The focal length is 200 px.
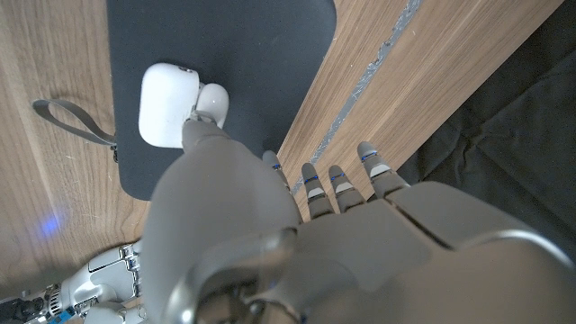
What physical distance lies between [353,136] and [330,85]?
11.9 cm

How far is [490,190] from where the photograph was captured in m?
0.36

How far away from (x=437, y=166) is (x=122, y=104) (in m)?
0.55

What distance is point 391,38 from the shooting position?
257 millimetres

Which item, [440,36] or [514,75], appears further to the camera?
[514,75]

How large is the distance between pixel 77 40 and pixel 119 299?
0.35 m

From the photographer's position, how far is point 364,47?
25.4 centimetres

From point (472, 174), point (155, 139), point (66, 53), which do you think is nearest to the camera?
point (155, 139)

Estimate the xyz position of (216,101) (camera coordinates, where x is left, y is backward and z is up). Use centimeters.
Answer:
(4.7, -14.1, 4.3)

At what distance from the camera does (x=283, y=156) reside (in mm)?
339

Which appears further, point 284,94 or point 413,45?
point 413,45

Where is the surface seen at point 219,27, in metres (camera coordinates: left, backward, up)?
(0.042, -0.132, 0.084)

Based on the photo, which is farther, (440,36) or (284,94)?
(440,36)

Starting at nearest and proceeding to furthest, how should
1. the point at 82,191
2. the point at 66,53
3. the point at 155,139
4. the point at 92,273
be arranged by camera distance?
the point at 155,139 → the point at 66,53 → the point at 82,191 → the point at 92,273

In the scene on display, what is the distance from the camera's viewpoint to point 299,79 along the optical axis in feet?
0.57

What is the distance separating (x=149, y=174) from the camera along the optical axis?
19.0 cm

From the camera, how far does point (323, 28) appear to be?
0.498 ft

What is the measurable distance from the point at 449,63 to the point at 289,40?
315mm

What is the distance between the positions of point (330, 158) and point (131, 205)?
344 mm

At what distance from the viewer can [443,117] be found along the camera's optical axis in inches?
16.24

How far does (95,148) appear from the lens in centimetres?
23.6

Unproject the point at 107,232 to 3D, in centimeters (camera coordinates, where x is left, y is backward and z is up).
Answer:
(29.6, -33.6, -10.1)

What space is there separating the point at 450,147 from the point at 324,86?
341mm
